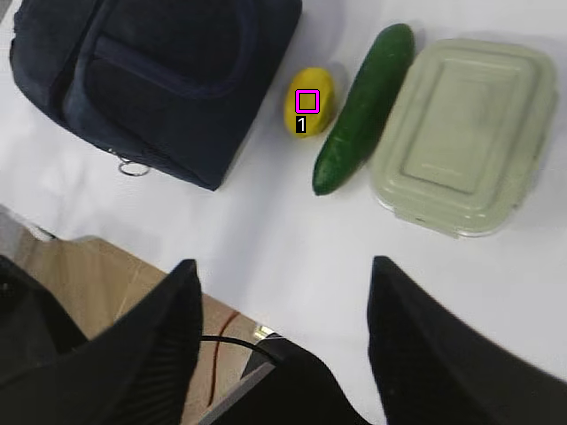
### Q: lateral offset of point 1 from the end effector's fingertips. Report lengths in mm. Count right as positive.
+30

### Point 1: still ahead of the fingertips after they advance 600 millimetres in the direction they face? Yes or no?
no

